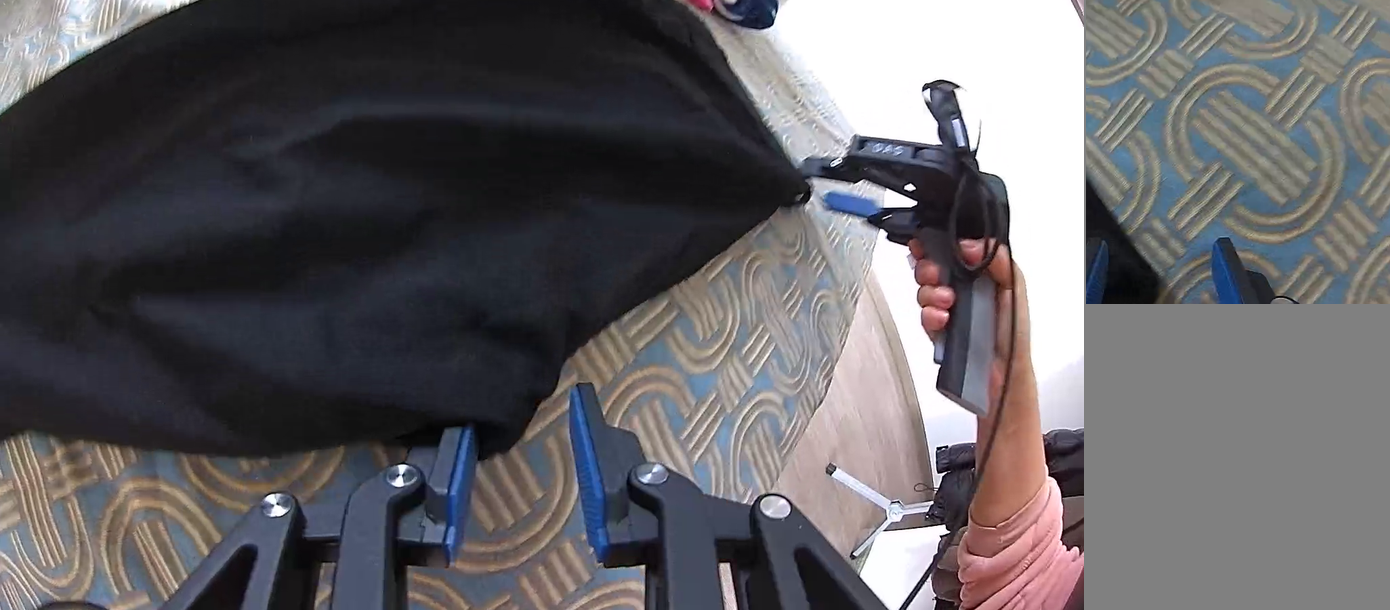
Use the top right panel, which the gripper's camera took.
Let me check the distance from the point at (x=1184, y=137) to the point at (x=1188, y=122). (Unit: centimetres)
0.8 centimetres.

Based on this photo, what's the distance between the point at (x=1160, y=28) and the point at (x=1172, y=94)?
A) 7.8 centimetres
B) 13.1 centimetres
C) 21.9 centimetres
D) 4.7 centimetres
D

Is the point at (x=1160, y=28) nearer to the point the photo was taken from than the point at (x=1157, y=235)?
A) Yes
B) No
B

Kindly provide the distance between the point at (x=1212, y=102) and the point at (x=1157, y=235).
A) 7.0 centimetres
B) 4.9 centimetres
A

